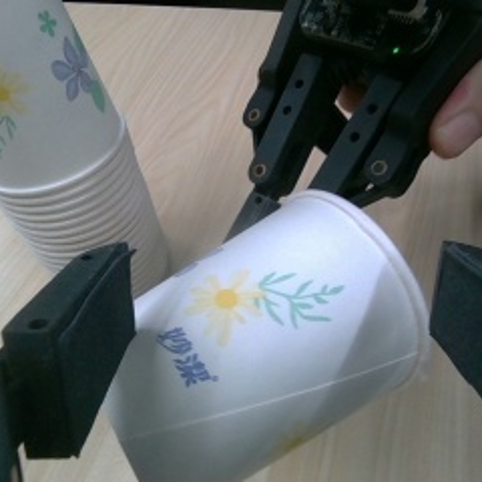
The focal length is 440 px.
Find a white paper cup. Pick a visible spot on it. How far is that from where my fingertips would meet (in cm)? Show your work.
Where the fingertips would meet: at (276, 270), depth ~ 11.4 cm
White paper cup: at (282, 328), depth ~ 9.2 cm
Forward = object depth - fingertip depth = 9.2 - 11.4 = -2.2 cm
Right of the fingertips ~ -0.1 cm
Down from the fingertips ~ 1.1 cm
Total distance = sqrt(forward**2 + right**2 + down**2) = sqrt((-2.2)**2 + (-0.1)**2 + 1.1**2) = 2.5 cm
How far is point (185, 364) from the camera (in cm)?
9.1
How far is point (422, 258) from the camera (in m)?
0.269
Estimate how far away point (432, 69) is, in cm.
12.8
